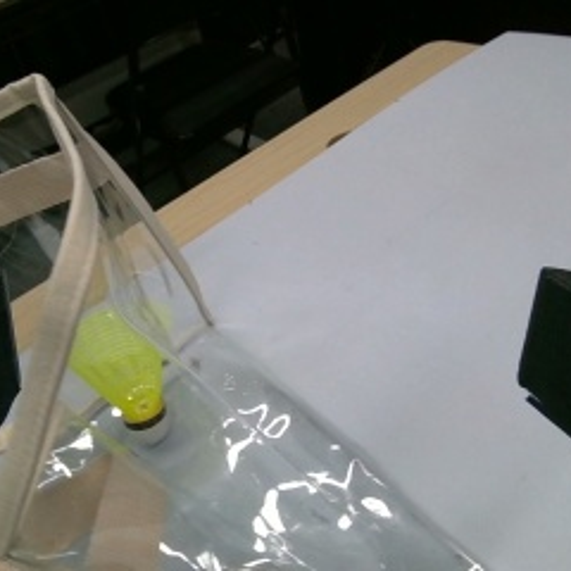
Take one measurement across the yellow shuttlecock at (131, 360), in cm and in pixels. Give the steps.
True size: about 4.0 cm
Edge pixels: (99, 392), (150, 342)
Size in the image = sqrt((150 - 99)^2 + (392 - 342)^2) = 71 px
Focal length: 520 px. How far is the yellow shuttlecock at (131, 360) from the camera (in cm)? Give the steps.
Distance from the camera = focal length * true size / size in the image = 520 * 4.0 / 71 = 29.3 cm
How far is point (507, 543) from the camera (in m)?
0.235
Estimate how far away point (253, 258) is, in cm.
41.6
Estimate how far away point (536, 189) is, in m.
0.398
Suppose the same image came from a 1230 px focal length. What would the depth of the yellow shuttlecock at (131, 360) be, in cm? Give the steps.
Distance from the camera = focal length * true size / size in the image = 1230 * 4.0 / 71 = 69.3 cm
